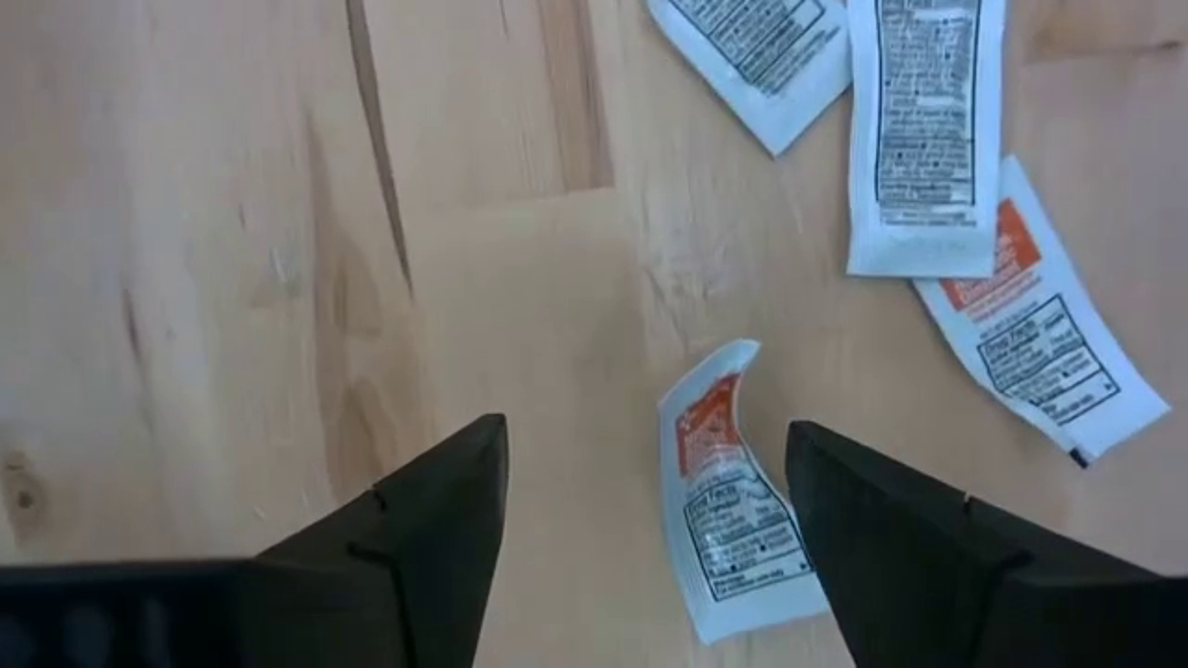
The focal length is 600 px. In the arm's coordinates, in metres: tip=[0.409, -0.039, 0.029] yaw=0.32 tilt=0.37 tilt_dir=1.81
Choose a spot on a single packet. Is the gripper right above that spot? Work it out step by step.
Single packet: pixel (734, 501)
Where the gripper would land: (646, 433)
Offset right in the picture ≈ 0.018 m
Offset up in the picture ≈ -0.015 m
Picture right, in the arm's axes = (cos(yaw), sin(yaw)) = (cos(0.32), sin(0.32)) = (0.949, 0.315)
Picture up, in the arm's axes = (-sin(yaw), cos(yaw)) = (-0.315, 0.949)
Move = offset right × picture right + offset up × picture up = 0.018 × (0.949, 0.315) + (-0.015) × (-0.315, 0.949) = (0.022, -0.009) m
Goal = tip + move = (0.409, -0.039) + (0.022, -0.009) = (0.431, -0.048) m
Length of the move = √(0.022² + (-0.009)²) = 0.024 m
Lined up (within 0.02 m)? 0.024 ≥ 0.02, so no
